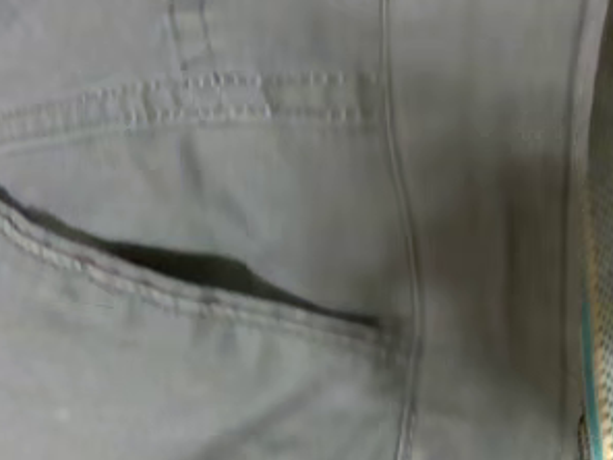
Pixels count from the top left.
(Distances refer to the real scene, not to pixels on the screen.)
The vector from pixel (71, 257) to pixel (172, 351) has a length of 51 mm.
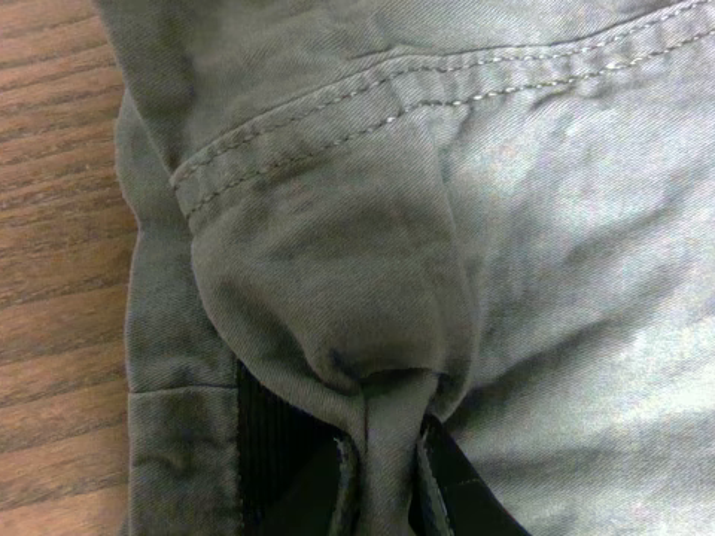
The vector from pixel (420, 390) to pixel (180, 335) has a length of 54 mm.
